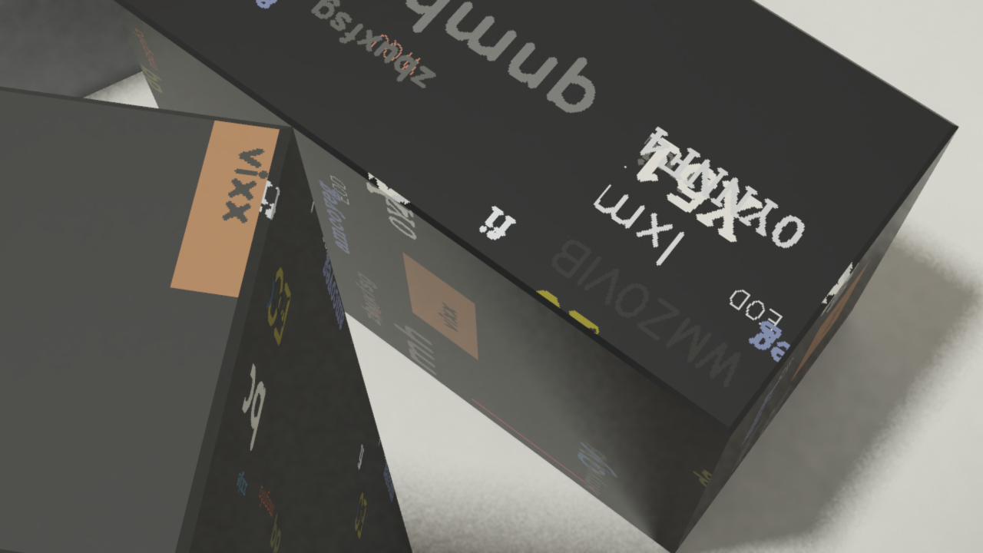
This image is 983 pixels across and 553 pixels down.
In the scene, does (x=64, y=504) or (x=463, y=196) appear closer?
(x=64, y=504)

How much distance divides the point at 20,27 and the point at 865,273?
0.555 feet

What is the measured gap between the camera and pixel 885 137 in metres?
0.225

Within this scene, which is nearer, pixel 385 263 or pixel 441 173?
pixel 441 173

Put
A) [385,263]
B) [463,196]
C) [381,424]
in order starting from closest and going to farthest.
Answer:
1. [463,196]
2. [385,263]
3. [381,424]

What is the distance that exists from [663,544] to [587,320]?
0.262 ft

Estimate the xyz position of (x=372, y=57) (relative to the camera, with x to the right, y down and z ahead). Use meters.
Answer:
(-0.019, -0.034, 0.231)

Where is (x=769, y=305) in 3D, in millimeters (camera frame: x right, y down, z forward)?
(41, 4, 214)

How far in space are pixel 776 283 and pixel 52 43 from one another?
163 millimetres

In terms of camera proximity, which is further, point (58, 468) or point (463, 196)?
point (463, 196)

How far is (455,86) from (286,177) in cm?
11.2

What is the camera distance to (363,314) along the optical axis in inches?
11.43

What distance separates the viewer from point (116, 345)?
112 mm

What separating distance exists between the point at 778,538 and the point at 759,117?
9.3cm

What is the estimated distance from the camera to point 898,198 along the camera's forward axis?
22.0 centimetres

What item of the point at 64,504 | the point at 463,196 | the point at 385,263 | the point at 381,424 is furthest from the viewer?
the point at 381,424

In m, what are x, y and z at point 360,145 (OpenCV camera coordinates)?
(-0.020, -0.020, 0.225)

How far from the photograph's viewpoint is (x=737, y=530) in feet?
0.923

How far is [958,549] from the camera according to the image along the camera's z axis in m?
0.279

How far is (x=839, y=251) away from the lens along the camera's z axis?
0.217 m

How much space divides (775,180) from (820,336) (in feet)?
0.134

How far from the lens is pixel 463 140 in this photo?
225 mm

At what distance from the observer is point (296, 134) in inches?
9.01
